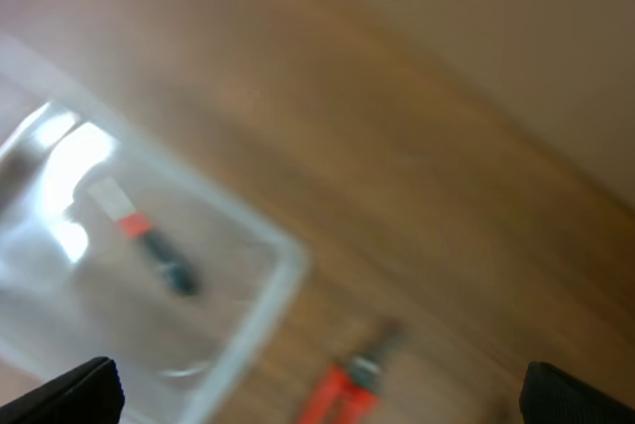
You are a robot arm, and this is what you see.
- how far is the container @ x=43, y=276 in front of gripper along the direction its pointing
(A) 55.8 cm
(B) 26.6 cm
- B
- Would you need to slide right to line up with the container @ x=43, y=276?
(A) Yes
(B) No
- B
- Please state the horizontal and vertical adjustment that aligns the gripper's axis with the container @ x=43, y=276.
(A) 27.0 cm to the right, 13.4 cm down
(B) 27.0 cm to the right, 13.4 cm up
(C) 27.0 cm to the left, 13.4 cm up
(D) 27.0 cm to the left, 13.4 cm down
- D
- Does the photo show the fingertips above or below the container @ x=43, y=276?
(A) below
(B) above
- A
